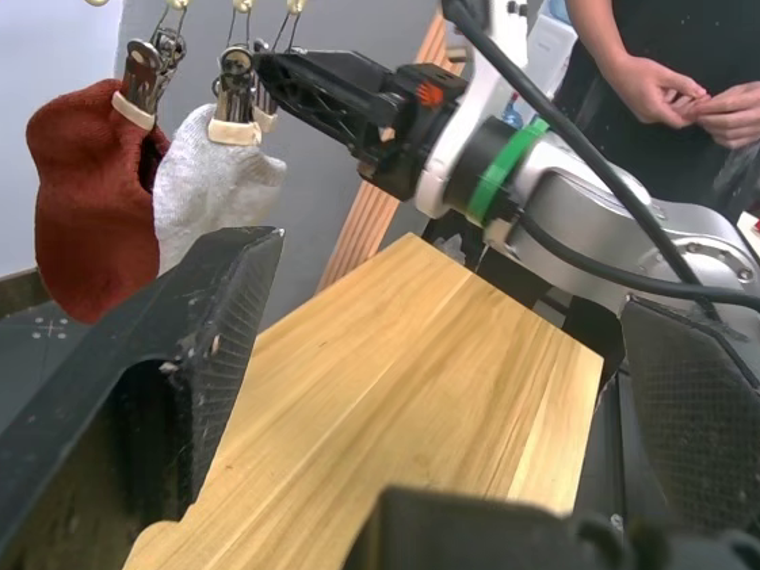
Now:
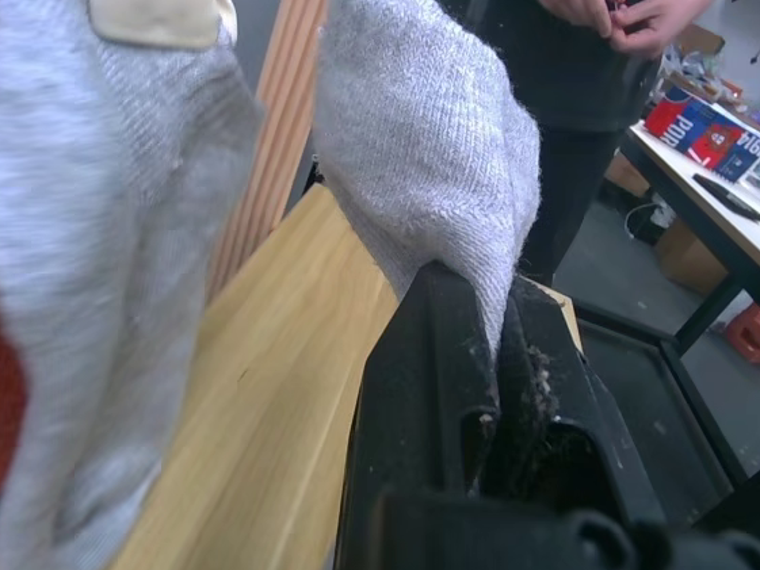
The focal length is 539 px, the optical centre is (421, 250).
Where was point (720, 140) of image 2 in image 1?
out of view
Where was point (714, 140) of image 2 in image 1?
out of view
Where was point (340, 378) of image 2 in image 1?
[386, 365]
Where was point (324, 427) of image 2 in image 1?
[364, 391]
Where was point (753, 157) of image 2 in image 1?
out of view
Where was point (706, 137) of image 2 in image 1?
out of view
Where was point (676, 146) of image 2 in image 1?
out of view
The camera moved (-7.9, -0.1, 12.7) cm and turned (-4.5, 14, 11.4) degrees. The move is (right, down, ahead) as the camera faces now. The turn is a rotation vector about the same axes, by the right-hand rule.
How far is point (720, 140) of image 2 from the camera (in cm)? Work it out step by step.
In image 1: out of view, so can't triangulate
Depth ≈ 102.7 cm
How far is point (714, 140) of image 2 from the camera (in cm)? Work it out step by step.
In image 1: out of view, so can't triangulate
Depth ≈ 103.0 cm
